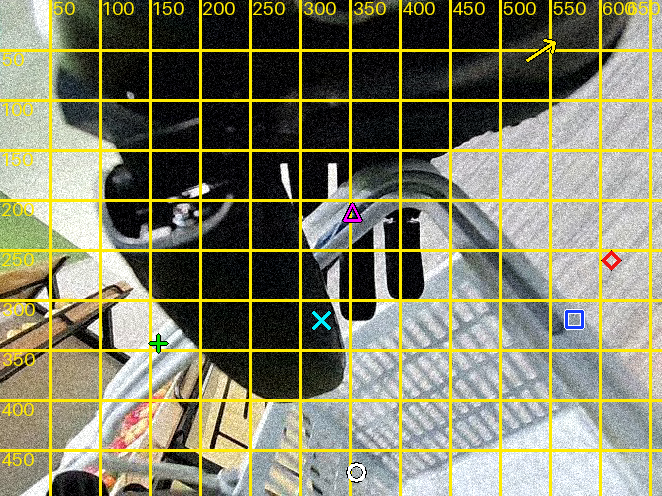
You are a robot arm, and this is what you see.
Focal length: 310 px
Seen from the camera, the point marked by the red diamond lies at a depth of 0.818 meters.
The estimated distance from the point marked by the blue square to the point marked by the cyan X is 0.084 meters.
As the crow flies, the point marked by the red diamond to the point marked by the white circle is 0.878 meters.
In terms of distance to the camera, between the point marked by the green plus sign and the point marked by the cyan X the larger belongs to the point marked by the green plus sign.
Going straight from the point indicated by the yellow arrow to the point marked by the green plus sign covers 0.152 meters.
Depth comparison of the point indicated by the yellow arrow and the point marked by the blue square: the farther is the point marked by the blue square.
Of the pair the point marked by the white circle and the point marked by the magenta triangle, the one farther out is the point marked by the white circle.
